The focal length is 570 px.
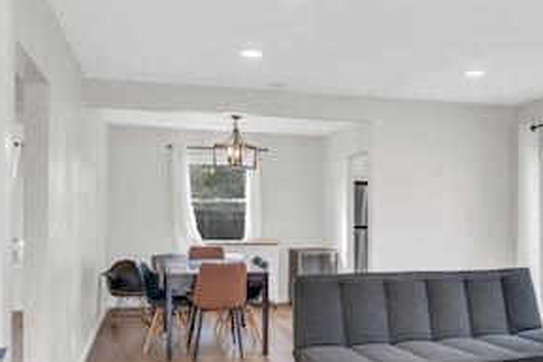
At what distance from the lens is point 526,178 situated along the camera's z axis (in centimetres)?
532

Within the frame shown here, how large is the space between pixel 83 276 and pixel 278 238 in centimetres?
351

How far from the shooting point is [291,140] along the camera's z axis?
827cm

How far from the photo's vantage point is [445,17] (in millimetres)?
3249

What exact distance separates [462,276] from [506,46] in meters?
1.71

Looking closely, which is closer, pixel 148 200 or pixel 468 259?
pixel 468 259

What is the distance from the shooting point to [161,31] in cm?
366

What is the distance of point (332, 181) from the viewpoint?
7964 millimetres

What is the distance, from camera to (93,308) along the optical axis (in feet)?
19.9

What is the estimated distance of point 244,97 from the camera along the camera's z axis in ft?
17.1

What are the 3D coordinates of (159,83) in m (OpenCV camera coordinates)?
(-0.95, -0.83, 5.09)

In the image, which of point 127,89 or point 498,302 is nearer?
point 498,302

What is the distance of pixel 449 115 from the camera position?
220 inches

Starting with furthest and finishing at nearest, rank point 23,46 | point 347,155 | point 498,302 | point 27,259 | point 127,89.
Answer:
point 347,155, point 127,89, point 498,302, point 27,259, point 23,46

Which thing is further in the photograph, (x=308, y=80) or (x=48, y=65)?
(x=308, y=80)

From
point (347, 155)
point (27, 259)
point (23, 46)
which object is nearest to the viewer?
point (23, 46)

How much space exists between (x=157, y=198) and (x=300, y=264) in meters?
2.15

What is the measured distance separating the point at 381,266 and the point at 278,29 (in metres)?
2.70

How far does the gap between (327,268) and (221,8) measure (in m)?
5.29

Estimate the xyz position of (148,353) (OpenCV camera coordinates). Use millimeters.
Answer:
(-1118, 1598, 5227)

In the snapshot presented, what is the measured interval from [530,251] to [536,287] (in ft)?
1.19

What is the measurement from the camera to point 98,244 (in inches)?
264

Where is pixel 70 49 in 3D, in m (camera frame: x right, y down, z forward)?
(-1.36, -0.88, 4.09)
